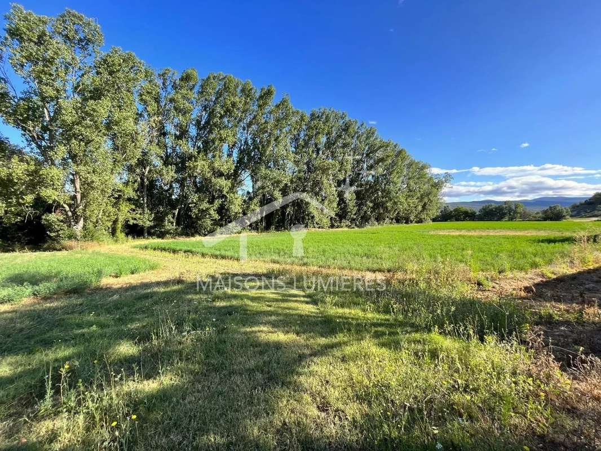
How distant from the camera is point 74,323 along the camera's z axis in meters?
5.16

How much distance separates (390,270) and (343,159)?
40107 mm

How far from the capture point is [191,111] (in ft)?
94.6

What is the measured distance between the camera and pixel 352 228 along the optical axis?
2042 inches

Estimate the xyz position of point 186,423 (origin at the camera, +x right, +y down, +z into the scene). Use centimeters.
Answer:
(-120, 208, 239)

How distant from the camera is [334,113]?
148 feet

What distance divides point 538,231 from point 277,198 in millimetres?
41898

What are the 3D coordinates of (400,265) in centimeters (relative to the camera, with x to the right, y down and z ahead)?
(465, 187, 1055)

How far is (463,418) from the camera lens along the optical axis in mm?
2342

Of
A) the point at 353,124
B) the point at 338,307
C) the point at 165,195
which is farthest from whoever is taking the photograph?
the point at 353,124

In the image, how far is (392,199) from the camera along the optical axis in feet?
188

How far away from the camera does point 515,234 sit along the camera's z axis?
1278 inches

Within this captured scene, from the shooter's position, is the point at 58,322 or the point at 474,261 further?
the point at 474,261

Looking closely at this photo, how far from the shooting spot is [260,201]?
3747 centimetres

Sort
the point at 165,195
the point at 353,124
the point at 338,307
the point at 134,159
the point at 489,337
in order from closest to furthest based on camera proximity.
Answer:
the point at 489,337
the point at 338,307
the point at 134,159
the point at 165,195
the point at 353,124

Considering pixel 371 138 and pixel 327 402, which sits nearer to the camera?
pixel 327 402

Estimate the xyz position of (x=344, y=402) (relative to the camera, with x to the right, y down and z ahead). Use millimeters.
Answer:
(514, 2087, 2672)

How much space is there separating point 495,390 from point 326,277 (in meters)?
7.02

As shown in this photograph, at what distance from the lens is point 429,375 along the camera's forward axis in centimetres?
301

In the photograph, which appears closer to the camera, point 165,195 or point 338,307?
point 338,307

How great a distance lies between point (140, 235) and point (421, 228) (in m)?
49.8

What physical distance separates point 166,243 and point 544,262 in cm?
2674

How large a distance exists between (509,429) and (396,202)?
61.2m
